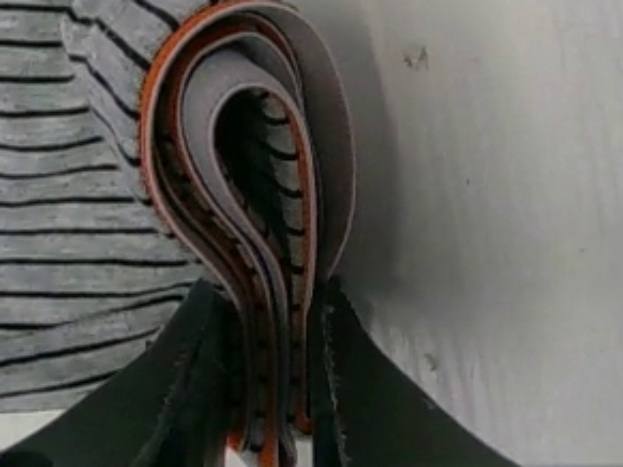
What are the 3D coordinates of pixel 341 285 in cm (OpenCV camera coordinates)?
(0.5, 0.9, 14.6)

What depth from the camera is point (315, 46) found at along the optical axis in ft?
0.44

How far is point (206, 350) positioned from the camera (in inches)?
4.56

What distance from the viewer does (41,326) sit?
167 mm

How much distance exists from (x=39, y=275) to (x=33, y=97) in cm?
3.5

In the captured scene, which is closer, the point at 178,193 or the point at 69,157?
the point at 178,193

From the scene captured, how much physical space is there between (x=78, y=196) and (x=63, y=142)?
1.0 centimetres

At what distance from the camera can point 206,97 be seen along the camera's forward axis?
0.12 m

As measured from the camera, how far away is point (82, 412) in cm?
8.9

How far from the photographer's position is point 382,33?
0.456 feet

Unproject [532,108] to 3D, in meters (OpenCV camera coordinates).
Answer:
(0.037, -0.021, 0.139)

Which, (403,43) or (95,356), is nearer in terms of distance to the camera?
(403,43)

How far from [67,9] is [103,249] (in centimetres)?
4.4

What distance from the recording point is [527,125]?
0.458 ft

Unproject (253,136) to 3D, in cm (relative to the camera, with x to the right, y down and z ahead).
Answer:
(-0.9, -1.6, 13.4)

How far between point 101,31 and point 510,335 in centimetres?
9.0

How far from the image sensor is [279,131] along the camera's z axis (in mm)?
131

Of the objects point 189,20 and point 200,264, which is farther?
point 200,264

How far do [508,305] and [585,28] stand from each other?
51 mm

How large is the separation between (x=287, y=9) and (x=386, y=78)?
2.2 centimetres

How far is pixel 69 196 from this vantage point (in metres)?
0.15
